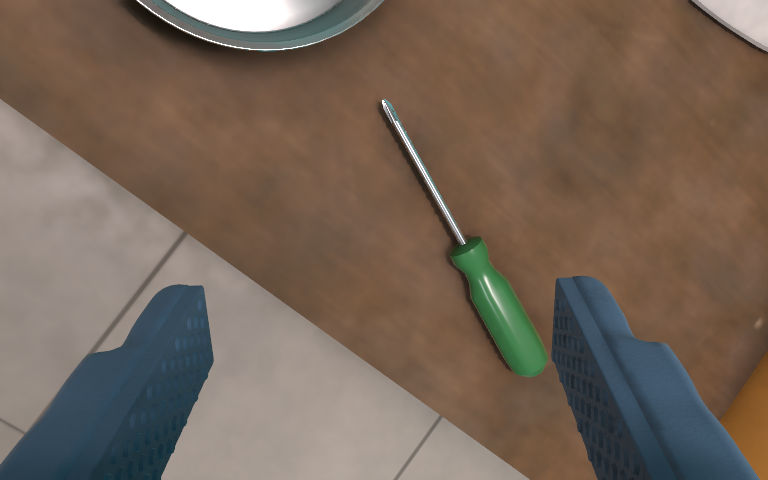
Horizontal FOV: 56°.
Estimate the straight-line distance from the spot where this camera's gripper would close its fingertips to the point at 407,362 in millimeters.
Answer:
230

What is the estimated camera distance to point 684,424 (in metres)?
0.107

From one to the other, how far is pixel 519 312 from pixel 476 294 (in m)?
0.025

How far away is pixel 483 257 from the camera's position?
14.65 inches

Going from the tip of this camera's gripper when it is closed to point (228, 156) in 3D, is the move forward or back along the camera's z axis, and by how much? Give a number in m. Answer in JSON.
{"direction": "forward", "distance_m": 0.182}

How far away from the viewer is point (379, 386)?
0.906m

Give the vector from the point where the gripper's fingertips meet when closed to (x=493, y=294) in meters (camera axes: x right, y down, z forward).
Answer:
(0.058, 0.010, 0.212)

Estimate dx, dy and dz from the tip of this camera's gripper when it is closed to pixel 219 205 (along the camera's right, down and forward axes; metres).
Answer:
(-0.078, -0.035, 0.184)

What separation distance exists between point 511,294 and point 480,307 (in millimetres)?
18

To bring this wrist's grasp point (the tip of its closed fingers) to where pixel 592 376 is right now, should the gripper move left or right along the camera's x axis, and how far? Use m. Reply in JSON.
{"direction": "right", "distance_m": 0.037}

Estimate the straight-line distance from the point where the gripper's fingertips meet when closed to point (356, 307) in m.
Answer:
0.213

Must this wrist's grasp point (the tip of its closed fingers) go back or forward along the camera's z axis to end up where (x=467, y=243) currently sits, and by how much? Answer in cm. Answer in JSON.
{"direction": "forward", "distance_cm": 21.1}

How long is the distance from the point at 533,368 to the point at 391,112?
0.511ft

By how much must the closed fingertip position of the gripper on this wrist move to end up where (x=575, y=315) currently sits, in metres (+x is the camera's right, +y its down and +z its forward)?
(0.038, -0.003, -0.022)

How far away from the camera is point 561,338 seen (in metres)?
0.150

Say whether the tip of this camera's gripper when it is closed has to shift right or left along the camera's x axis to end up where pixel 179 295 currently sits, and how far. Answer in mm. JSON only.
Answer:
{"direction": "left", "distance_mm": 43}

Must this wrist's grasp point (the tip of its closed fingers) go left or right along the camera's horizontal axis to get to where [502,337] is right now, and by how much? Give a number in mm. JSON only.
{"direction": "right", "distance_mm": 64}

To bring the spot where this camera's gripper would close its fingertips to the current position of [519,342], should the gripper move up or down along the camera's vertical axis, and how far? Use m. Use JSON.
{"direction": "down", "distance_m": 0.036}

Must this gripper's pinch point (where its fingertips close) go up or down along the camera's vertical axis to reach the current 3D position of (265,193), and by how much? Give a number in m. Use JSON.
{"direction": "up", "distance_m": 0.041}

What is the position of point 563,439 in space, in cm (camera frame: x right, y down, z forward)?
(10.5, 11.7, 42.4)
